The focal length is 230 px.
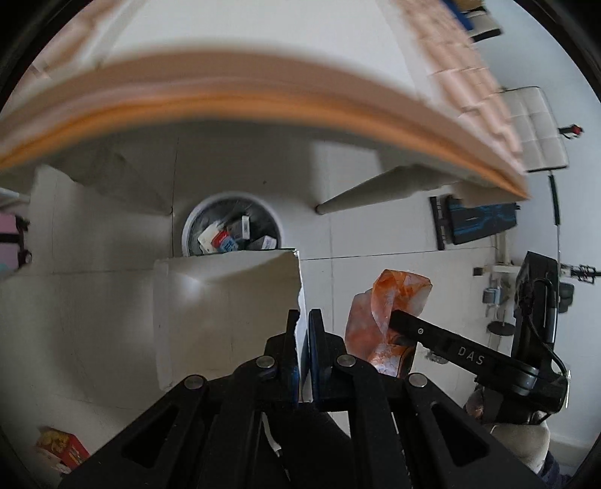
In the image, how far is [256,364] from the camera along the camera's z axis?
81mm

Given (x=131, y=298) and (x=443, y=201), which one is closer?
(x=131, y=298)

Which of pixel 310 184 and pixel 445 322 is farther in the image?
pixel 445 322

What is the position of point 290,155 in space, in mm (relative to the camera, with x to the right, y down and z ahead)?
(-46, -381, 836)

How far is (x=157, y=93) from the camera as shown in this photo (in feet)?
0.223

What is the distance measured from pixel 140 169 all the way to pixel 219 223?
38.9cm

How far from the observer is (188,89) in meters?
0.074

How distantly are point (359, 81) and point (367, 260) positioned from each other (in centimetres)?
90.8

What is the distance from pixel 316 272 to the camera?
0.876 m

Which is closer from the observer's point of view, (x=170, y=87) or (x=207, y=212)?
(x=170, y=87)

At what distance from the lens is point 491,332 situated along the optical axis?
4.911 feet

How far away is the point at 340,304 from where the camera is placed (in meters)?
0.917

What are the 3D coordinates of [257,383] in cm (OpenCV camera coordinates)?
(-1.6, 4.6, 7.1)

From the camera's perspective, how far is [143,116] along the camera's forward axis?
0.239 ft

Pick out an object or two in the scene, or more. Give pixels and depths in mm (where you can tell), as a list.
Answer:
- flattened carton [225, 312]
- bin [186, 233]: 482 mm

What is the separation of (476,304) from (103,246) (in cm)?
223.5

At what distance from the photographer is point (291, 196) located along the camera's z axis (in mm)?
839

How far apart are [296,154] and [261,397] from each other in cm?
89.1
